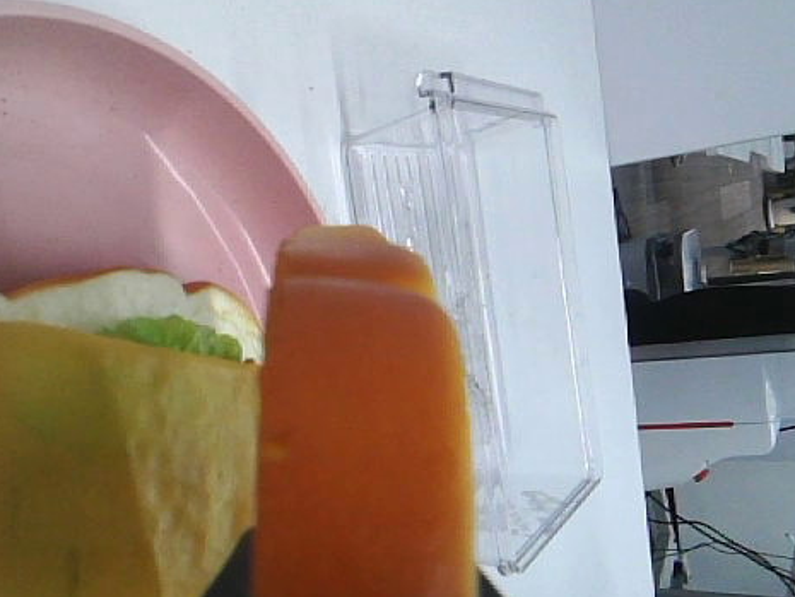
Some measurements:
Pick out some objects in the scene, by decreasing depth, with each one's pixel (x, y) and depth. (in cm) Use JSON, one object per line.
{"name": "clear plastic container", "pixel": [532, 449], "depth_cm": 47.2}
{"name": "green lettuce", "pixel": [173, 331], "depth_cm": 21.4}

